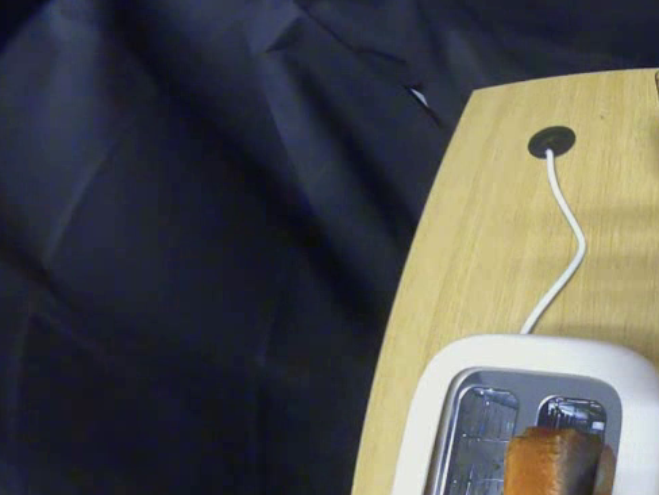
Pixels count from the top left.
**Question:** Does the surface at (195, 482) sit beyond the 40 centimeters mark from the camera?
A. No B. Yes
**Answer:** B. Yes

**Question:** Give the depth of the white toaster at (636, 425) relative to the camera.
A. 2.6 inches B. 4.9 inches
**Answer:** B. 4.9 inches

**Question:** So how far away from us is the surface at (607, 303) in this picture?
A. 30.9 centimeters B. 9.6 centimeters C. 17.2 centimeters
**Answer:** A. 30.9 centimeters

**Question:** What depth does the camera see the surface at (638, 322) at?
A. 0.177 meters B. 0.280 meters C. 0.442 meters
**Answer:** B. 0.280 meters

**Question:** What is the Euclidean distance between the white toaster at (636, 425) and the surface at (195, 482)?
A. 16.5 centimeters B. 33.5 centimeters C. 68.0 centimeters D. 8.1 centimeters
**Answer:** C. 68.0 centimeters

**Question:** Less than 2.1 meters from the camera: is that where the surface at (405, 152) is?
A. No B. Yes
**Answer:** B. Yes

